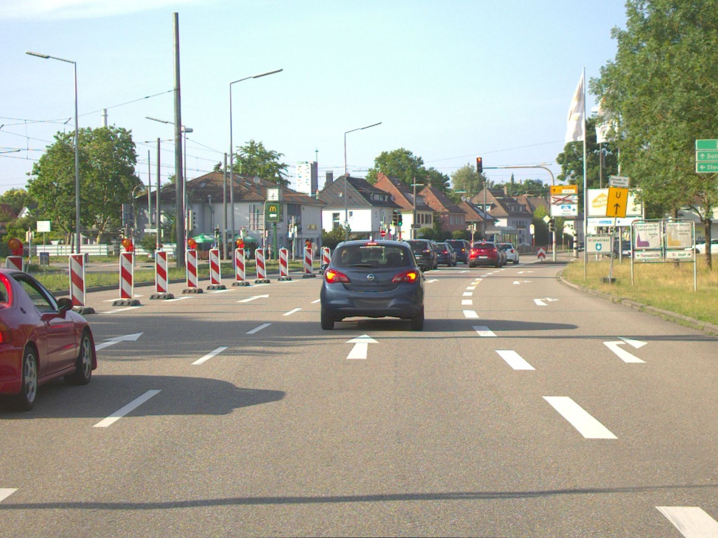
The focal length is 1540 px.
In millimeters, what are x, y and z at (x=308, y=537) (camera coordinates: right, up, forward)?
(-258, -1364, 7852)

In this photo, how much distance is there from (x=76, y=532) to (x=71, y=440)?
350cm

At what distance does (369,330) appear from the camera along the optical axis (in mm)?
24488

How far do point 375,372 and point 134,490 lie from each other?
8.03m

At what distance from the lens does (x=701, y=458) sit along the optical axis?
34.8ft

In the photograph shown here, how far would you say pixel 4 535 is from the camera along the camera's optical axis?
7773 millimetres

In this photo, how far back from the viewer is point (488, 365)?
18.2 metres

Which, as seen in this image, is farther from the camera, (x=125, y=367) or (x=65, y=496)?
(x=125, y=367)

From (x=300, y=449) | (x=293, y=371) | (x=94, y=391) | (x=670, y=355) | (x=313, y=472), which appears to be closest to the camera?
(x=313, y=472)

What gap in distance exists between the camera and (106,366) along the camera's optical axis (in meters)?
17.6

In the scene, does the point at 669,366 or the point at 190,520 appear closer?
the point at 190,520

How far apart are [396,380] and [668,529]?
8.22 metres

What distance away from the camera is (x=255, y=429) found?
12.2 metres

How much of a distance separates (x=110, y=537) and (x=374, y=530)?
1.37m

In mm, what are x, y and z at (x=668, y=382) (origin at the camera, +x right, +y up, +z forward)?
(3284, -1193, 16292)

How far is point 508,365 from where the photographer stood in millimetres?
18138

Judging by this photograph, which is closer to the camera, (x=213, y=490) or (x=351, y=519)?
(x=351, y=519)

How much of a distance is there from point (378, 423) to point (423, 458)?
6.35 ft

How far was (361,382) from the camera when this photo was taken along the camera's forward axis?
1600cm

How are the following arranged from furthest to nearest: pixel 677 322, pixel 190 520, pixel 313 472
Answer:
pixel 677 322, pixel 313 472, pixel 190 520

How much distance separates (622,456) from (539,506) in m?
2.04

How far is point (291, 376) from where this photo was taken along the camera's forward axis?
1666 centimetres

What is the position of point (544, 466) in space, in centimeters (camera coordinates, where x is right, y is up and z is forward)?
(123, -131, 1024)
